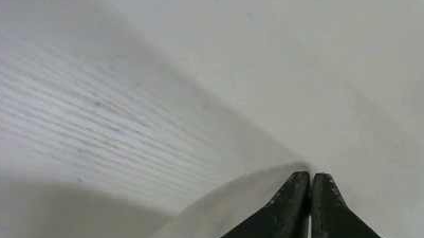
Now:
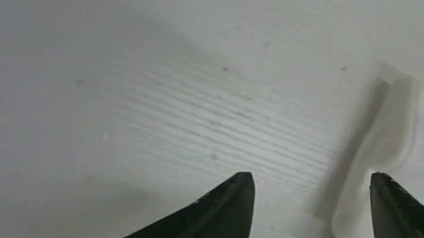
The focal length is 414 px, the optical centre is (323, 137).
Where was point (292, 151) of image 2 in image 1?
[150, 177]
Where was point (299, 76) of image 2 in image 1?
[163, 112]
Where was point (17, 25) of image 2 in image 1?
out of view
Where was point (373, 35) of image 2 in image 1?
[233, 78]
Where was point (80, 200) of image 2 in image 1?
out of view
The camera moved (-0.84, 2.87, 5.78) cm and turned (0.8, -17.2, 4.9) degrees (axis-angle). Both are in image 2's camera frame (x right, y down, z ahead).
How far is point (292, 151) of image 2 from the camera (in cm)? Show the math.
Same point in image 1: (150, 177)
Lens distortion: small
With the camera's turn undone = (150, 177) rotated by (-0.8, 17.2, -4.9) degrees = (287, 188)
Shift in y = 188 - 151 = 37 px
Pixels from centre = 188 - 137 = 51 px
Depth = (focal length · move down - pixels from centre · move ahead) / shift = (414 · 2.87 - 51 · 5.78) / 37 = (1188.18 - 294.78) / 37 = 893.4 / 37 = 24.1 cm
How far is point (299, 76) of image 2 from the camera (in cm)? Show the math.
Same point in image 1: (163, 112)
Lens distortion: small
With the camera's turn undone = (163, 112) rotated by (-0.8, 17.2, -4.9) degrees = (293, 127)
Shift in y = 127 - 76 = 51 px
Pixels from centre = 127 - 137 = -10 px
Depth = (focal length · move down - pixels from centre · move ahead) / shift = (414 · 2.87 - (-10) · 5.78) / 51 = (1188.18 - (-57.8)) / 51 = 1245.98 / 51 = 24.4 cm
